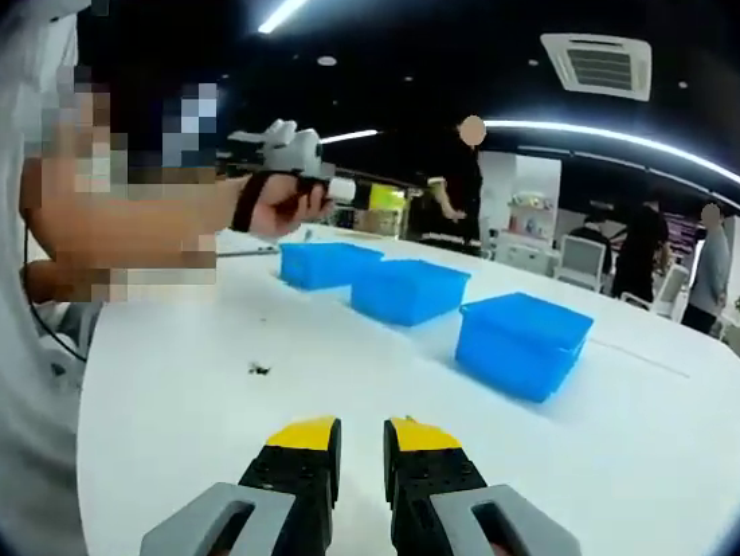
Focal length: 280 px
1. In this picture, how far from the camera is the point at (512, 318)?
Estimated at 343 mm.
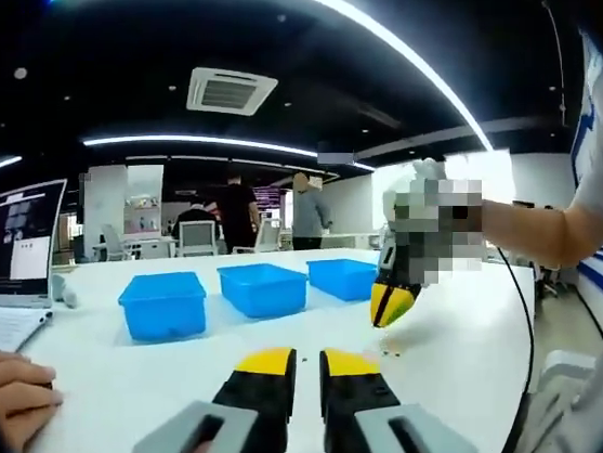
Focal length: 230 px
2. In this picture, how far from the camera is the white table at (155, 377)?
Estimated at 144 mm.
